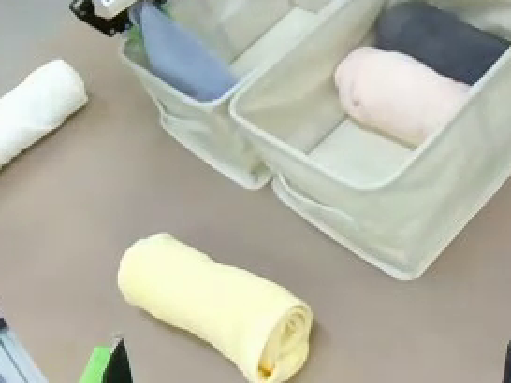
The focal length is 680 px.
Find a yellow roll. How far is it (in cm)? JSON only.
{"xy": [259, 326], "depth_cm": 57.4}
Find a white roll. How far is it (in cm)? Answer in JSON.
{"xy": [51, 94], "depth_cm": 95.1}
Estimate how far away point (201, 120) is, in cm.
74.0
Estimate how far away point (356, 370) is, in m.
0.612
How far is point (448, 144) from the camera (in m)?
0.581
